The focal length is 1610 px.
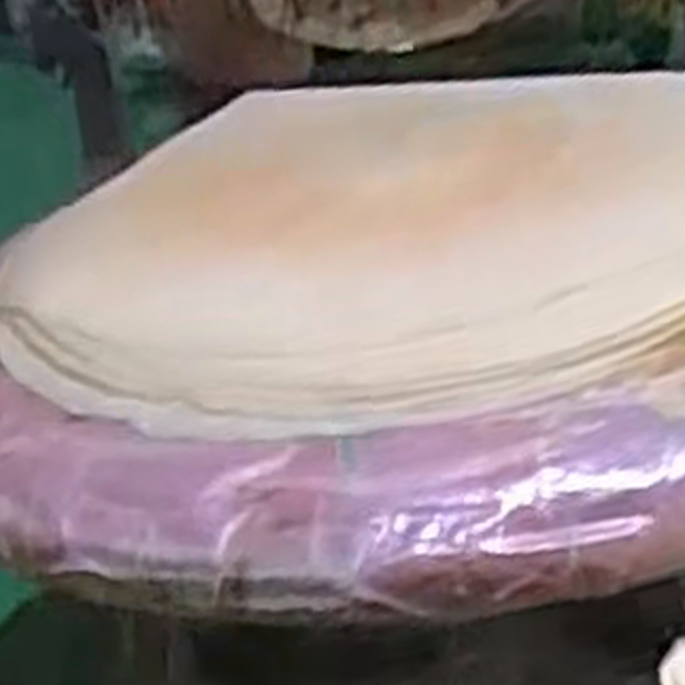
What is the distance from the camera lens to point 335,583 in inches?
33.82

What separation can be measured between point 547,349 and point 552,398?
43mm

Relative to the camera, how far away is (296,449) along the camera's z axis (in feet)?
3.058

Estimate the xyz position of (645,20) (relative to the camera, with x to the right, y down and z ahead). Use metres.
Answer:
(0.427, -0.453, 2.287)

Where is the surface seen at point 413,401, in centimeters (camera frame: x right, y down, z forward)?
(4.2, 3.5, 96.2)

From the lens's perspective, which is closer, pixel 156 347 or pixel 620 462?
pixel 620 462

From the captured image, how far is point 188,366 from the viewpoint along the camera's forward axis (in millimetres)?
1042

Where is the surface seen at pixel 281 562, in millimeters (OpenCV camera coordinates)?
(-33, 118, 868)

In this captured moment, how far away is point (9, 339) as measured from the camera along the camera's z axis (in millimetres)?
1155

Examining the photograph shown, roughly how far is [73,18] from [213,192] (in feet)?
1.733

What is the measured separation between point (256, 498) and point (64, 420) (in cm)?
19.1

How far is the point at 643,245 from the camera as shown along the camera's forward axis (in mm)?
1043

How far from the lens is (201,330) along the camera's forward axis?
1.064m

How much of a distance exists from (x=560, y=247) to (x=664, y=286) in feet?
0.300

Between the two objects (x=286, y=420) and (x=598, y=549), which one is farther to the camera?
(x=286, y=420)

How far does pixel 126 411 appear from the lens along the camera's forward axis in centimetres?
103.1

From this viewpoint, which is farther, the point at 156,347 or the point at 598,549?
the point at 156,347

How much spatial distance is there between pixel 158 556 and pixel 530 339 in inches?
9.95

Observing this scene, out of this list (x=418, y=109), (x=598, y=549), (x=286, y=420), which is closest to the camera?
(x=598, y=549)

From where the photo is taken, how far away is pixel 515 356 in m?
0.956

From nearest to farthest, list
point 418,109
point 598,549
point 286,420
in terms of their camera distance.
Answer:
1. point 598,549
2. point 286,420
3. point 418,109

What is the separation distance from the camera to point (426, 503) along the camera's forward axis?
882 mm

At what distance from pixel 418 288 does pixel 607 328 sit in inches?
4.74
